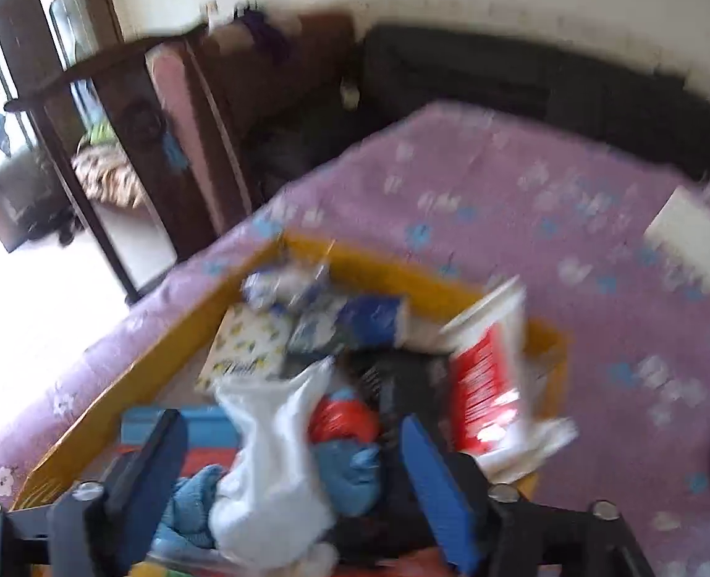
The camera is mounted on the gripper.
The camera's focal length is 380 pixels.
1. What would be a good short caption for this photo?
A gripper reaches toward an open box of assorted items on a flowery purple bedspread.
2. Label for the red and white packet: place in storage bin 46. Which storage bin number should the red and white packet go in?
The red and white packet should go in storage bin 46.
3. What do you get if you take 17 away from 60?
Taking 17 away from 60 leaves 43.
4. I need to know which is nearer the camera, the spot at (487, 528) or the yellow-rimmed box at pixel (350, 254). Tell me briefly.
It looks like the spot at (487, 528) is nearer.
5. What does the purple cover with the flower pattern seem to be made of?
It seems to be made of fabric.
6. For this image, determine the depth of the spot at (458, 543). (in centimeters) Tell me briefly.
About 6.5 centimeters.
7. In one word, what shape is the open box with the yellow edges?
Rectangular
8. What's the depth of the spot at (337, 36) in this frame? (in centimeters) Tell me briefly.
Maybe 145.5 centimeters.
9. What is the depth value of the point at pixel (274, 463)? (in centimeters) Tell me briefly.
Maybe 15.0 centimeters.
